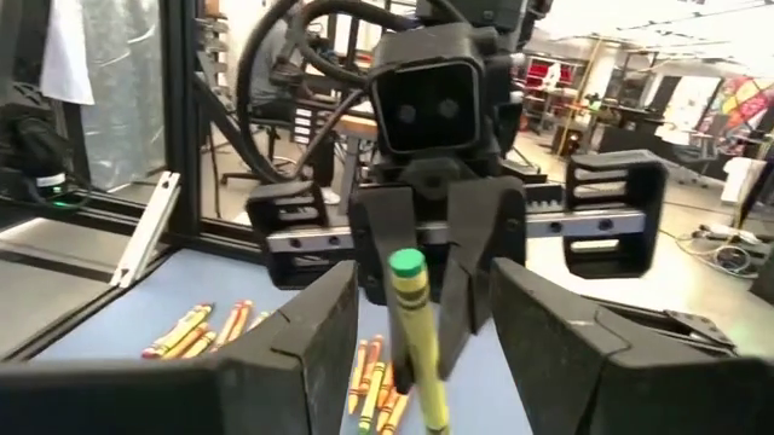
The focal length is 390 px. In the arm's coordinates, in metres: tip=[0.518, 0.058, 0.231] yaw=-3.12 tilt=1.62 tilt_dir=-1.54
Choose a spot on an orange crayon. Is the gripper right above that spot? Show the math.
Orange crayon: at (375, 349)
Going straight down, the gripper lands at: (406, 352)
Error right in the picture ≈ 0.016 m (measured in the arm's xy plane; from this camera angle, the point appears left of the landing spot)
Error up in the picture ≈ 0.248 m
Picture right, in the arm's axes = (cos(yaw), sin(yaw)) = (cos(-3.12), sin(-3.12)) = (-1.000, -0.022)
Picture up, in the arm's axes = (-sin(yaw), cos(yaw)) = (0.022, -1.000)
Move = error right × picture right + error up × picture up = 0.016 × (-1.000, -0.022) + 0.248 × (0.022, -1.000) = (-0.011, -0.248) m
New position = tip + move = (0.518, 0.058) + (-0.011, -0.248) = (0.507, -0.190) m
Length of the move = √((-0.011)² + (-0.248)²) = 0.248 m
Lined up (within 0.02 m)? 0.248 ≥ 0.02, so no
